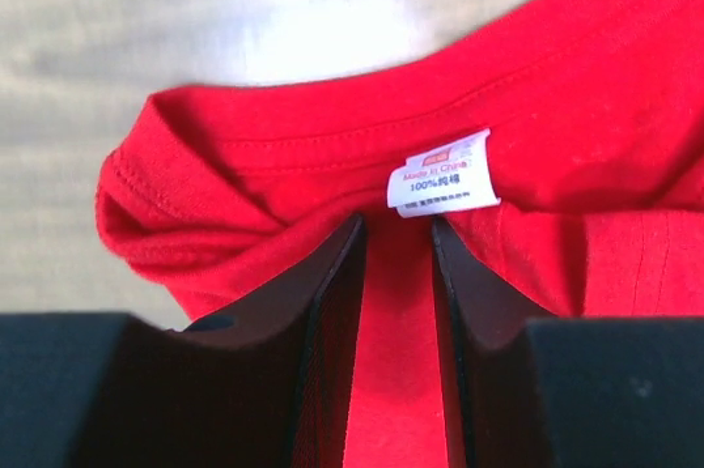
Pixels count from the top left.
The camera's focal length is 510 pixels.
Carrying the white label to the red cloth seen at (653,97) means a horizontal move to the right in the frame.
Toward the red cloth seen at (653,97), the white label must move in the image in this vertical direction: up.
